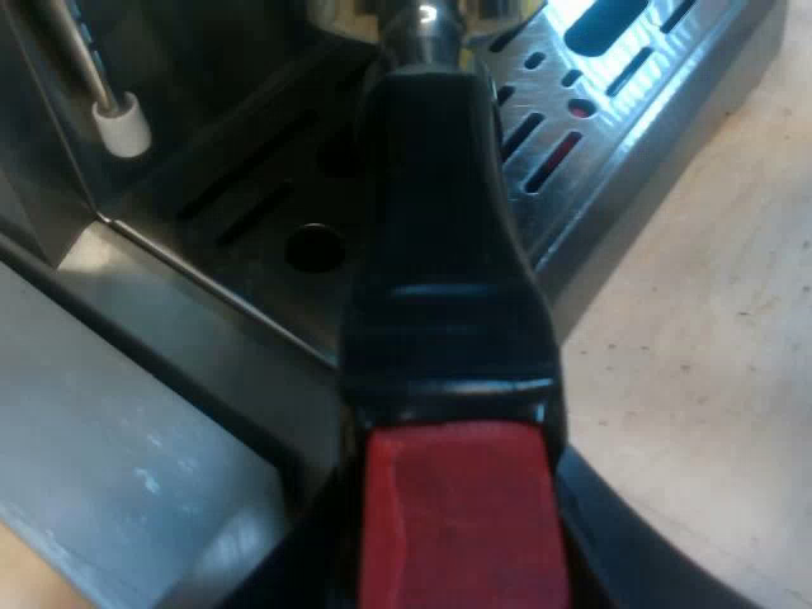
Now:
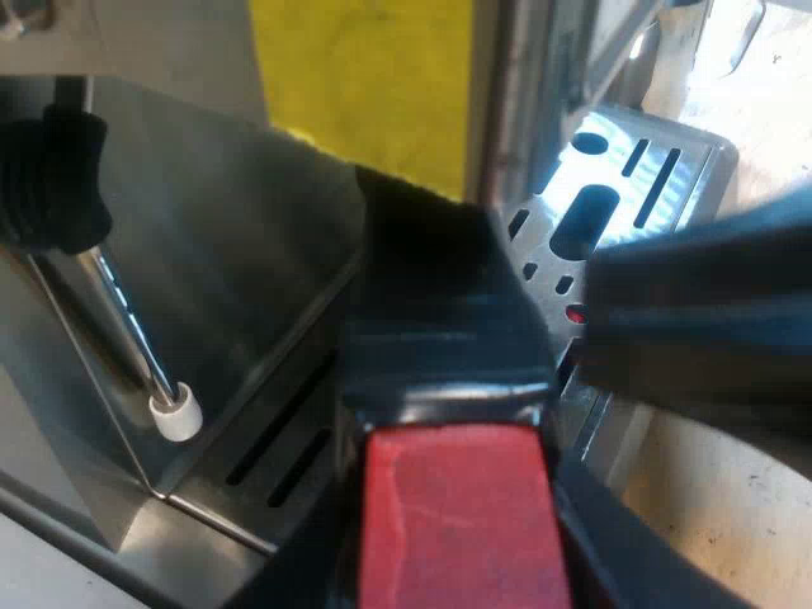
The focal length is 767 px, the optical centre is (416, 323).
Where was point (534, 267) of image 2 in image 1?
[542, 57]
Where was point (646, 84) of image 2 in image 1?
out of view
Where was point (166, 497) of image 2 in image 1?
[111, 222]
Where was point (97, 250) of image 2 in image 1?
out of view
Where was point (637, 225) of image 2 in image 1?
[664, 30]
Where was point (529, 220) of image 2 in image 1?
[547, 10]
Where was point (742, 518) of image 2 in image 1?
[716, 348]
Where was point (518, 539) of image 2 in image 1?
moved
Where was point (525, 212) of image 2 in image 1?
[543, 3]
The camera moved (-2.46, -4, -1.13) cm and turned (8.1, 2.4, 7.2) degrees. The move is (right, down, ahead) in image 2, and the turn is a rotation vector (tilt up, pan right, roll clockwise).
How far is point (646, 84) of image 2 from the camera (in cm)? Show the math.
In image 1: out of view, so can't triangulate
Estimated depth ≈ 45.2 cm
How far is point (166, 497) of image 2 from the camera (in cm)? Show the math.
In image 1: (111, 222)
Lens distortion: small
With the camera's turn undone = (111, 222) rotated by (-8.1, -2.4, -7.2) degrees = (71, 371)
Disparity in y = 371 − 497 = -126 px
Pixels from centre = 371 − 323 = 48 px
Depth = (focal length × move down − pixels from centre × move ahead) / disparity = (767 × (-4) − 48 × (-1.13)) / (-126) = (-3068 − (-54.24)) / (-126) = -3013.76 / (-126) = 23.9 cm
